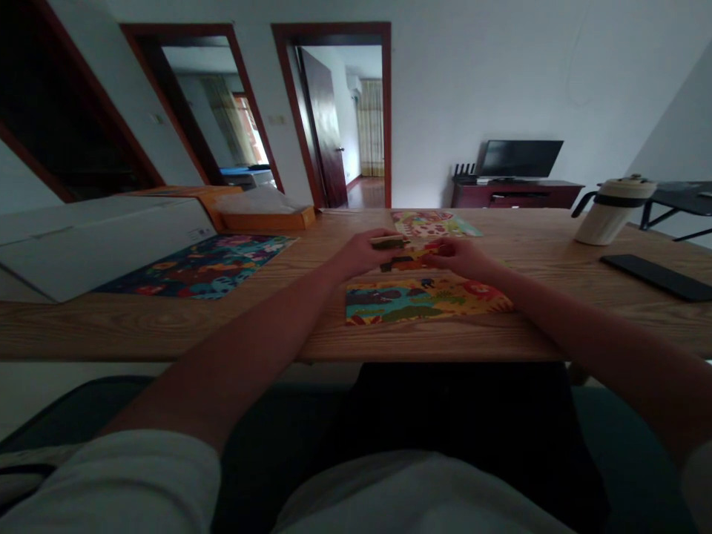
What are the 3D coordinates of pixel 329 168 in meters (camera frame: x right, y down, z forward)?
(-0.321, -1.642, 3.003)

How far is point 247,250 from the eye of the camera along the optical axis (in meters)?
0.59

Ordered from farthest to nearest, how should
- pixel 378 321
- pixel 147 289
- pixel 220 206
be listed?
pixel 220 206, pixel 147 289, pixel 378 321

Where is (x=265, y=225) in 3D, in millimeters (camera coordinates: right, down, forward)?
(-250, -157, 712)

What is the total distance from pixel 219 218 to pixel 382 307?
0.60 m

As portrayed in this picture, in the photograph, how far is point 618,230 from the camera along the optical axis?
45.1 cm

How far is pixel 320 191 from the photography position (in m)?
2.93

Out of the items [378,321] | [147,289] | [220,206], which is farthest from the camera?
[220,206]

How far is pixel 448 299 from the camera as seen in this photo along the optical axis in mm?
360

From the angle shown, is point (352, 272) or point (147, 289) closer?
point (352, 272)

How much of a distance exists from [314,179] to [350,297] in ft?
9.18

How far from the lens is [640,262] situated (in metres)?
0.40

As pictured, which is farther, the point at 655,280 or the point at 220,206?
the point at 220,206

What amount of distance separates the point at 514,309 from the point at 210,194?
79.9 centimetres

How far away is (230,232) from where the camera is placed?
2.362 feet

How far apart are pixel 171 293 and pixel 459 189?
9.210ft

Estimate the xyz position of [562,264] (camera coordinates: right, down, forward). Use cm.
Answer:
(42.3, -0.7, 42.4)

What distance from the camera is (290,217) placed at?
2.271 ft

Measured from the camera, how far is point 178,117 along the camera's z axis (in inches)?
89.58

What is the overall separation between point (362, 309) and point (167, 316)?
28.2 cm

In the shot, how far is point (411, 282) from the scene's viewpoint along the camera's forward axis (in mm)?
410

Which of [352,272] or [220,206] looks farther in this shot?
[220,206]

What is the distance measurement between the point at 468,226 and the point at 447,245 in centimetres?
36.6
